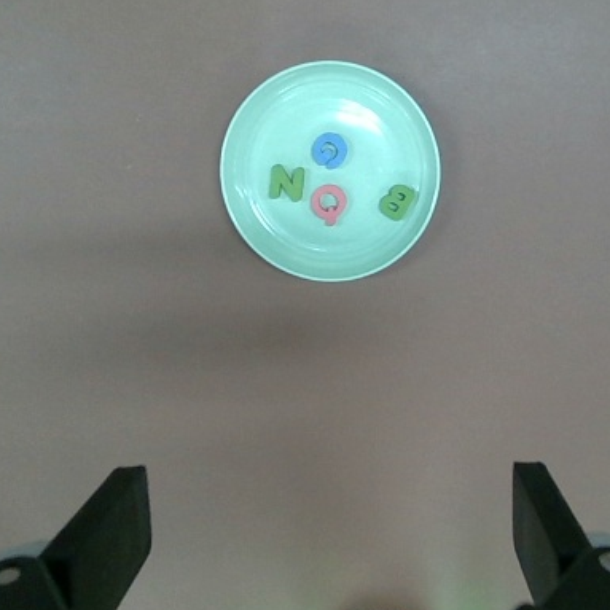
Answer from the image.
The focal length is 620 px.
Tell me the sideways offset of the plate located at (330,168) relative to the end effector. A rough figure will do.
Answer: Left: 0.02m.
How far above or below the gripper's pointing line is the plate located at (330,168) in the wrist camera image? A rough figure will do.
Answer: Up: 0.09m.
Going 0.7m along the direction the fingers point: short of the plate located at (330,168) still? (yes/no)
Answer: No.
